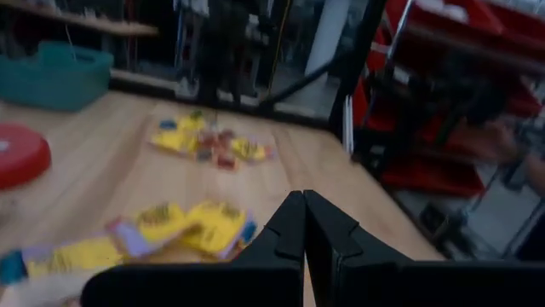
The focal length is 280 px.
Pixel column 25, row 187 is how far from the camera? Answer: Pixel column 25, row 187 is at a depth of 31.2 centimeters.
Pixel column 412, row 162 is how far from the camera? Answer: Pixel column 412, row 162 is at a depth of 217.7 centimeters.
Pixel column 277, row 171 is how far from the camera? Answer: Pixel column 277, row 171 is at a depth of 50.2 centimeters.
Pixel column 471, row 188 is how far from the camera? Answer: Pixel column 471, row 188 is at a depth of 216.2 centimeters.
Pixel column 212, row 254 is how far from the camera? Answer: Pixel column 212, row 254 is at a depth of 28.5 centimeters.
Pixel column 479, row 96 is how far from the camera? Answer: Pixel column 479, row 96 is at a depth of 70.1 centimeters.
